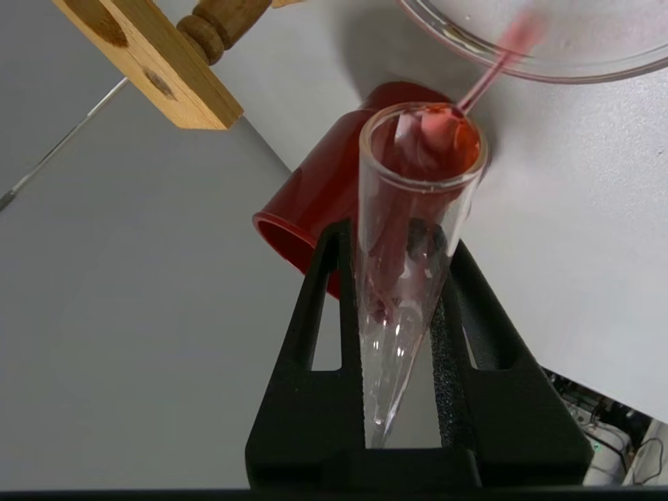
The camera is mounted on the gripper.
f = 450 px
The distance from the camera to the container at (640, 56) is 8.7 centimeters.
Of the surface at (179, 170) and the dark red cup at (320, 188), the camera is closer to the dark red cup at (320, 188).
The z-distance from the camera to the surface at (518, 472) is 6.4 centimeters.
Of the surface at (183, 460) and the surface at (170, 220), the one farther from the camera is the surface at (183, 460).
